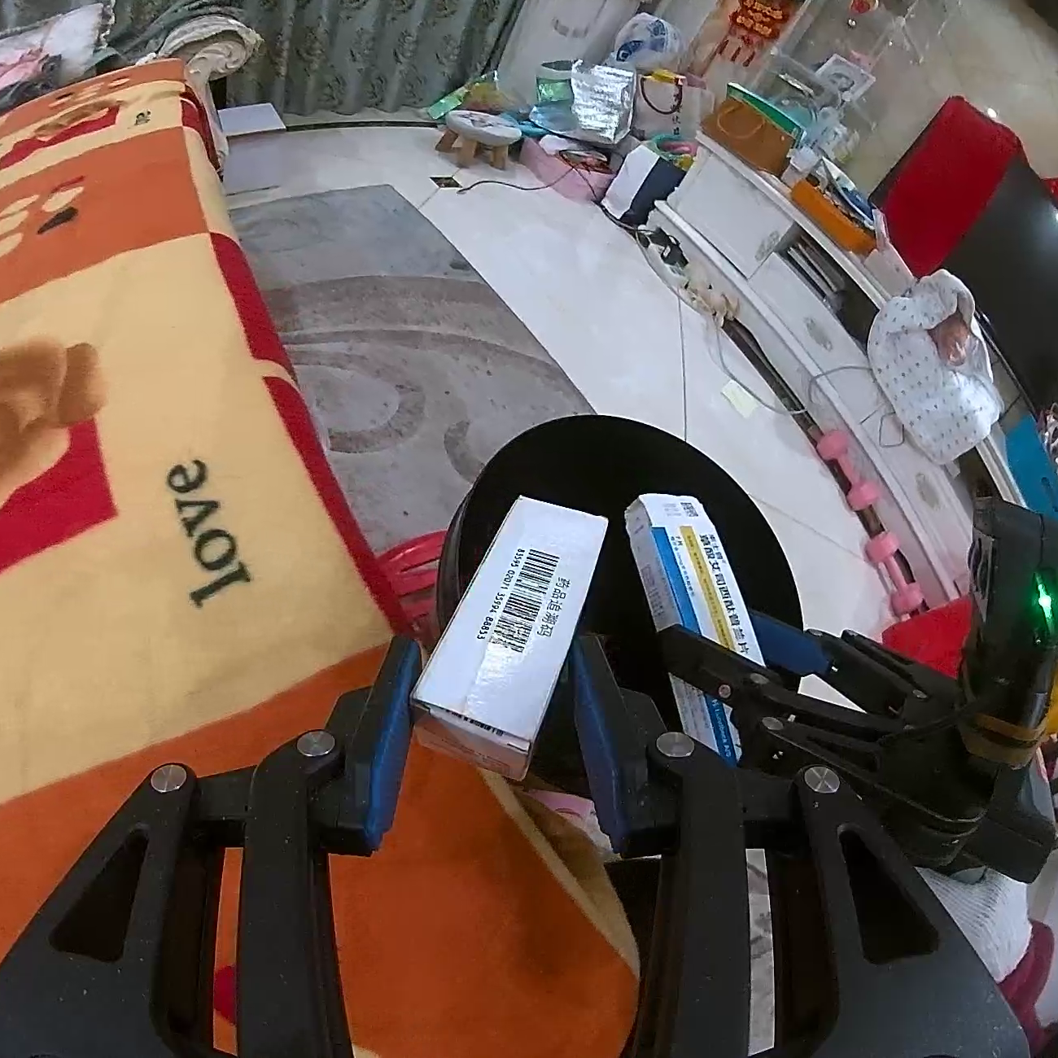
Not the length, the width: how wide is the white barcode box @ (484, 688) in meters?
Probably around 0.029 meters.

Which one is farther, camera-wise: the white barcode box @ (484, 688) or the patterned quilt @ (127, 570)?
The more distant is the patterned quilt.

